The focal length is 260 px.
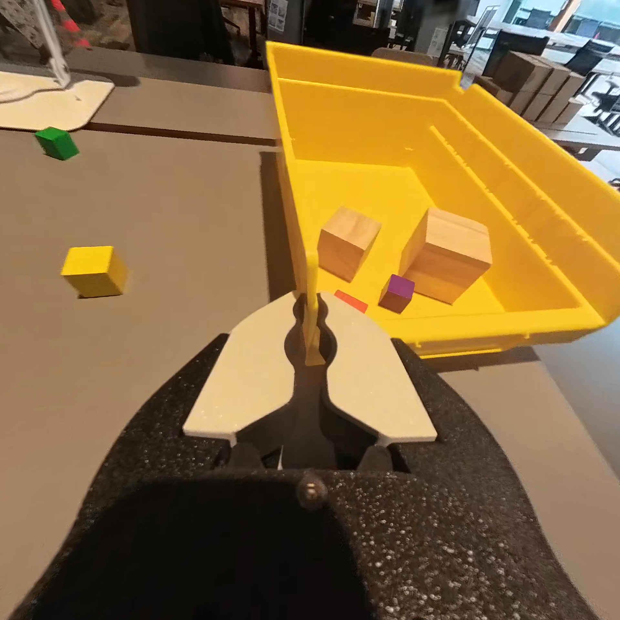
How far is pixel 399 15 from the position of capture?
2.833m

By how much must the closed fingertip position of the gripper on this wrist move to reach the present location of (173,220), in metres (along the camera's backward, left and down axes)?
(-0.099, 0.126, -0.072)

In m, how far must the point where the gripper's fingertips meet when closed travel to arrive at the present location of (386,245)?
0.142

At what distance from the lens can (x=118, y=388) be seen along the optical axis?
0.158m

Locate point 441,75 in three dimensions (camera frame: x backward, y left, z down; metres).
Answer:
(-0.271, -0.137, -0.244)

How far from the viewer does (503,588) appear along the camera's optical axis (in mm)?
38

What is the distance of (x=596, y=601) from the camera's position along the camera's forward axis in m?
0.134

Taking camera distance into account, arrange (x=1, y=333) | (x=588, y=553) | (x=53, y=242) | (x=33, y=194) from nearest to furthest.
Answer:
(x=588, y=553)
(x=1, y=333)
(x=53, y=242)
(x=33, y=194)

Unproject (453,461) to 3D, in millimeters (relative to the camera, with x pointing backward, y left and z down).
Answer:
(-57, -31, 33)

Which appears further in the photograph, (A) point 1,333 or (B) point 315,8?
(B) point 315,8

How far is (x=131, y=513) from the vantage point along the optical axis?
0.047m

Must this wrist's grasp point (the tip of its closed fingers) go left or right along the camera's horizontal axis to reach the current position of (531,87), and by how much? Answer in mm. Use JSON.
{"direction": "right", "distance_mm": 1454}

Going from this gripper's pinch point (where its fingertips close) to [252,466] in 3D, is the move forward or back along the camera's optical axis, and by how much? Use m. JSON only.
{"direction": "back", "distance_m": 0.088}

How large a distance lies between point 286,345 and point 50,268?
219 millimetres

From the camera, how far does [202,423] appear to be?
6.4 cm

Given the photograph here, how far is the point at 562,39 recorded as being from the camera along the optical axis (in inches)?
180.86

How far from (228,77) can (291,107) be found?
6.218 feet

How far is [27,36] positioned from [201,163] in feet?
14.493

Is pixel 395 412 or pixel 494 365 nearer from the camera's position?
pixel 395 412

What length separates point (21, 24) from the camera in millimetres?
2559

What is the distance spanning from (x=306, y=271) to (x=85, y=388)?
152mm

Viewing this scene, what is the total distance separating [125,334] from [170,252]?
8.0cm

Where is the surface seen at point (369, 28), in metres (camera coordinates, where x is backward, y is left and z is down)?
(-1.743, -0.397, -1.888)

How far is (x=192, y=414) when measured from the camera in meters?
0.066

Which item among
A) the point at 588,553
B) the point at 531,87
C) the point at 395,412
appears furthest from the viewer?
the point at 531,87

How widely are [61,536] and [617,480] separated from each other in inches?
12.51
